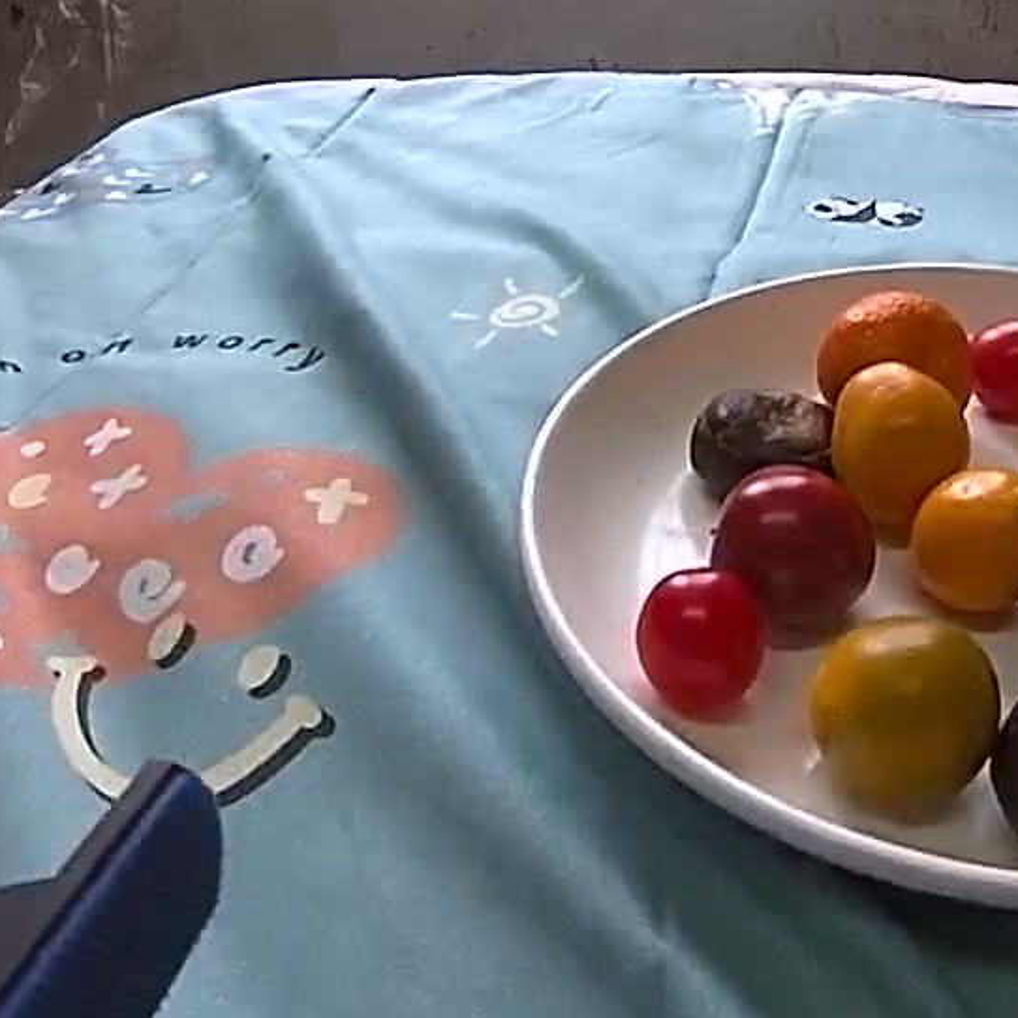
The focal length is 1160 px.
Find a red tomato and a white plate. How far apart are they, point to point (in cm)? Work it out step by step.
Red tomato: at (697, 624), depth ~ 24.3 cm
White plate: at (613, 513), depth ~ 30.2 cm
Difference across the image ~ 2.9 cm
Depth difference = 30.2 - 24.3 = 5.9 cm
Straight-line distance = sqrt(difference across the image**2 + depth difference**2) = sqrt(2.9**2 + 5.9**2) = 6.6 cm
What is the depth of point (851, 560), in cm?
26.0
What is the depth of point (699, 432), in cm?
32.1
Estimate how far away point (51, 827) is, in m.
0.219
